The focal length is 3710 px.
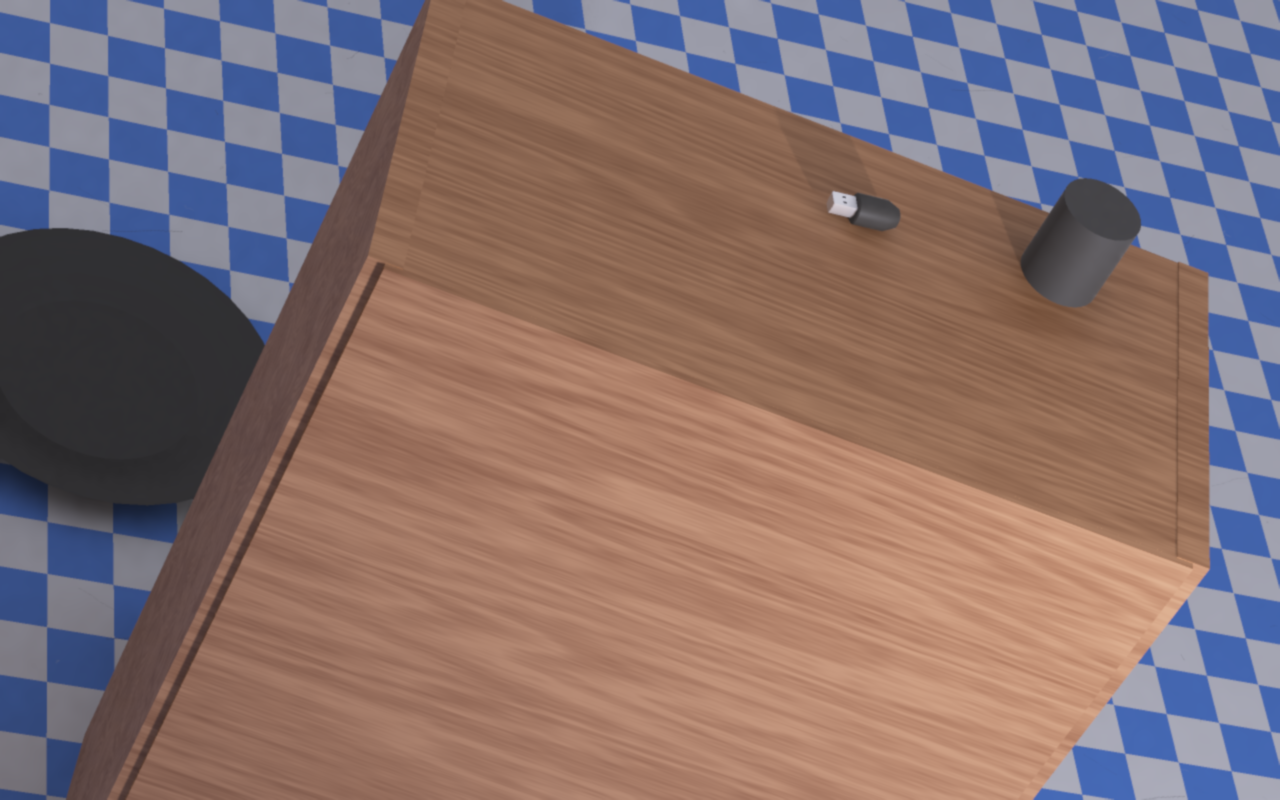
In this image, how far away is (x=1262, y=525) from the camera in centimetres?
264.4

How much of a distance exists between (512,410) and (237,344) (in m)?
0.755

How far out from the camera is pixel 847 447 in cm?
161.8

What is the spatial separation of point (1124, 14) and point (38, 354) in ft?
3.546

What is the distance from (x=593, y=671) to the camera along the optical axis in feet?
5.692

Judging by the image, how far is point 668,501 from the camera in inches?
65.07

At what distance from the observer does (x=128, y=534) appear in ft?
7.326

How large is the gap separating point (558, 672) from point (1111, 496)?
0.900ft

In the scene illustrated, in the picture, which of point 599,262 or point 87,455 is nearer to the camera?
point 599,262

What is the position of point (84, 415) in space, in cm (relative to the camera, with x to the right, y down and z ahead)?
(-34.1, 1.0, 227.8)

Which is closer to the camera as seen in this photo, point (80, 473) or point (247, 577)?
point (247, 577)

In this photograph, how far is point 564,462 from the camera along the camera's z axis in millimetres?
1643

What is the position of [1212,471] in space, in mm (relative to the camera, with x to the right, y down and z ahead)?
(410, 51, 2663)

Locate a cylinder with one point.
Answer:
[1080,242]

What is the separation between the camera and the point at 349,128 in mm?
2554

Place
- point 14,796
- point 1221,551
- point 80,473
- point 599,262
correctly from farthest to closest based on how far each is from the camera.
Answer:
point 1221,551 → point 80,473 → point 14,796 → point 599,262

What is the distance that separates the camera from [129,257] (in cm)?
236.6

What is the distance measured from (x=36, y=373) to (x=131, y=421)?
6.5 centimetres
